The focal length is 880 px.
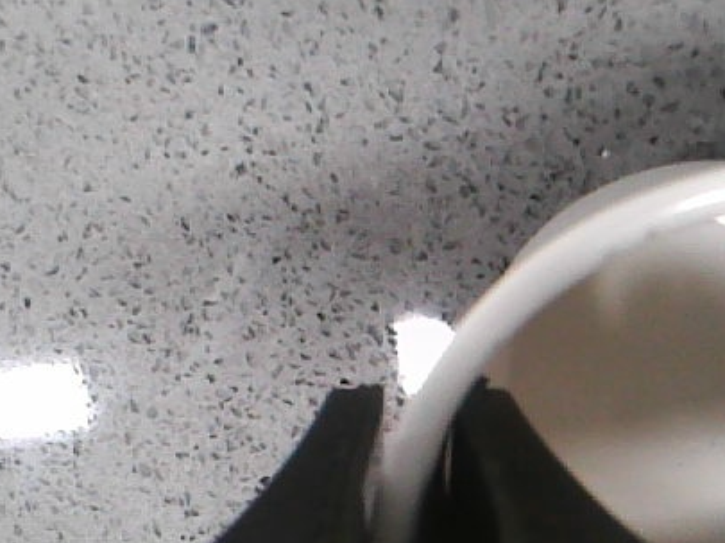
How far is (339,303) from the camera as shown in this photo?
0.624 ft

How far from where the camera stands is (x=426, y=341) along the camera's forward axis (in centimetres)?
18.5

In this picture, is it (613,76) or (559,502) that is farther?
(613,76)

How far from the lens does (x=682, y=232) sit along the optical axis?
0.167 metres

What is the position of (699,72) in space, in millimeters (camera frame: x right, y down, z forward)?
(64, -38, 162)

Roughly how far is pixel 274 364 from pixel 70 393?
5.2 centimetres

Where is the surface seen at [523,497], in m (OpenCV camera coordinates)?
(0.016, 0.022, 0.088)

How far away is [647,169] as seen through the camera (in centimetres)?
16.7

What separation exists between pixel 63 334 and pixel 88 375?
0.011 m

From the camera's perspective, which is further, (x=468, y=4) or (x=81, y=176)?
(x=81, y=176)

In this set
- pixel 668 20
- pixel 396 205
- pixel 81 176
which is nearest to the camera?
pixel 668 20

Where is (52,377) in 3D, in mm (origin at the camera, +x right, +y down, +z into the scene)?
(-72, 25, 213)

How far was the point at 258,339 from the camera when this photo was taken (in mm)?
197

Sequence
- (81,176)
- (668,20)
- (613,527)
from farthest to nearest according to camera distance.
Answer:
(81,176)
(668,20)
(613,527)

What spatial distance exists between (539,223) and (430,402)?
82 mm

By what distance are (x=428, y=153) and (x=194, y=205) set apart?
2.14 inches

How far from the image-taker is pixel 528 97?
6.77 inches

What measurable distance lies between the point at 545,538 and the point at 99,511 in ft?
0.525

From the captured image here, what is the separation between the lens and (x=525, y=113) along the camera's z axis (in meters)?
0.173

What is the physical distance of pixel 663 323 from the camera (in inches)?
6.81

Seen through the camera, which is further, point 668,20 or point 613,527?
point 668,20

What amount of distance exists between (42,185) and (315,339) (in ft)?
0.240

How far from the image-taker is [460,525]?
0.341 feet
